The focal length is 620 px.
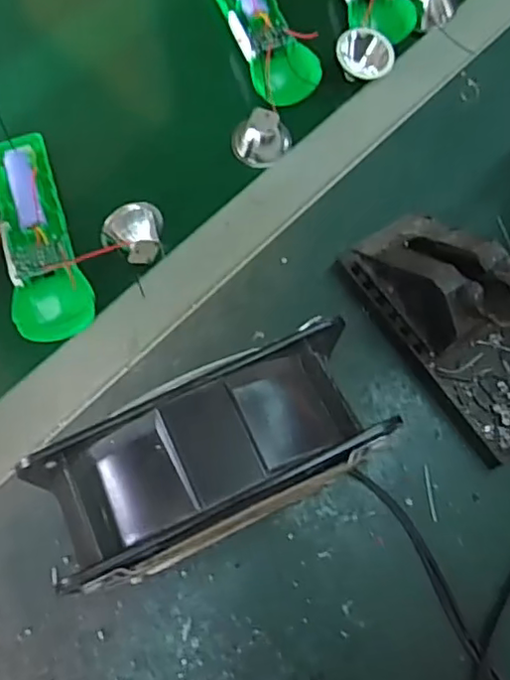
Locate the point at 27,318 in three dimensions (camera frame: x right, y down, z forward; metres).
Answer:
(-0.145, -0.015, 0.386)

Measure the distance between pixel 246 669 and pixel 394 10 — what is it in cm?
45.5

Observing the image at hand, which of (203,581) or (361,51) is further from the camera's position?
(361,51)

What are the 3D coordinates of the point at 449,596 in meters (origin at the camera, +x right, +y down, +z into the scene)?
(0.105, 0.138, 0.363)

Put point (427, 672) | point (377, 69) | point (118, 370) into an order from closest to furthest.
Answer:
1. point (427, 672)
2. point (118, 370)
3. point (377, 69)

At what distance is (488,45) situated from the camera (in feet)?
1.507

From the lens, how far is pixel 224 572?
36.1 centimetres

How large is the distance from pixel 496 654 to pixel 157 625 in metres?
0.180

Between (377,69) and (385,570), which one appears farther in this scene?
(377,69)

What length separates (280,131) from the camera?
17.50 inches

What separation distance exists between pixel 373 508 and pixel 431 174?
23.6 cm

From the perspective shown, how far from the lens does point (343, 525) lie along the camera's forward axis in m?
0.374

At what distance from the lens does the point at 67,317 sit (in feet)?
1.281

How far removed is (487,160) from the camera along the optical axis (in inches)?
17.60

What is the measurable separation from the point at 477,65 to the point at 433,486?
0.305 meters

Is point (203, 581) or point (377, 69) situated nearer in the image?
point (203, 581)

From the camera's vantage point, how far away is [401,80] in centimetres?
46.6

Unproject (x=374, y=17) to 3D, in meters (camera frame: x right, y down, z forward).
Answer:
(0.090, -0.250, 0.471)

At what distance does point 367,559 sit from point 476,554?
2.37 inches

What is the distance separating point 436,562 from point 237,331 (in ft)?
0.582

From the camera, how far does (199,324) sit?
409 millimetres

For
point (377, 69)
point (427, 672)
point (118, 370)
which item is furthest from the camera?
point (377, 69)

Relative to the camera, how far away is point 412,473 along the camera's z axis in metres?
0.385
